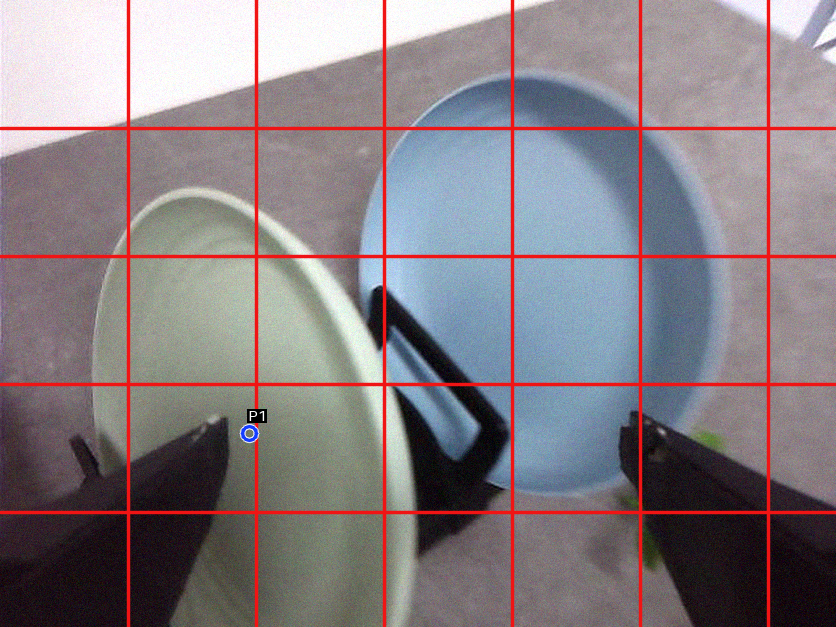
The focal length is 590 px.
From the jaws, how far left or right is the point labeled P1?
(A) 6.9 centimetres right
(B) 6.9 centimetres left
B
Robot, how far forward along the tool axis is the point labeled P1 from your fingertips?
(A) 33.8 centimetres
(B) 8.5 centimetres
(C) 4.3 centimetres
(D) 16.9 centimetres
B
